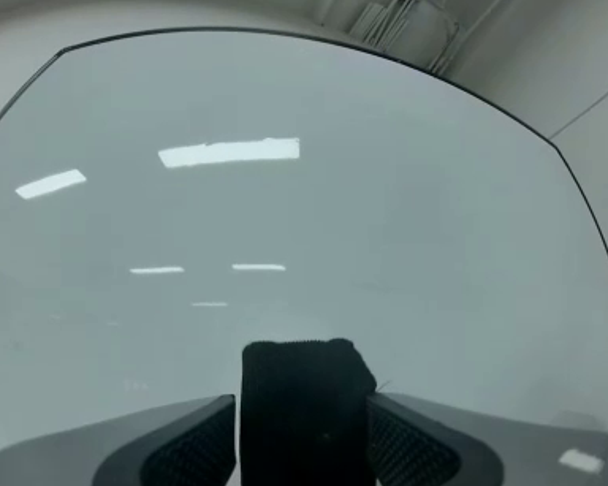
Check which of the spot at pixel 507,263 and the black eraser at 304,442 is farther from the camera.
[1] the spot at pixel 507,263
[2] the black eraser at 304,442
1
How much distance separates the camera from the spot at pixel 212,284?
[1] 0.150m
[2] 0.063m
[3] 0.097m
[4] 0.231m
1
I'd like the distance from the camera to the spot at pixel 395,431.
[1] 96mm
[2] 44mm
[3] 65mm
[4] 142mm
3
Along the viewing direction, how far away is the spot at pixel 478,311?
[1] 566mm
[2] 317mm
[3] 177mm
3
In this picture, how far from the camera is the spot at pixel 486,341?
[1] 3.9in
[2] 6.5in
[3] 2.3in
2
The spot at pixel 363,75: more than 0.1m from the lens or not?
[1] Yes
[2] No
1
